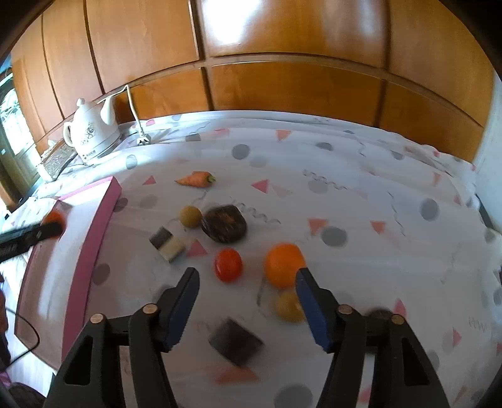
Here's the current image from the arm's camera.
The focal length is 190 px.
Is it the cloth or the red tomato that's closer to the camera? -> The red tomato
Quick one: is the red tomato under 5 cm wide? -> Yes
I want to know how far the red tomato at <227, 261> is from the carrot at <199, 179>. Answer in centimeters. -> 13.7 cm
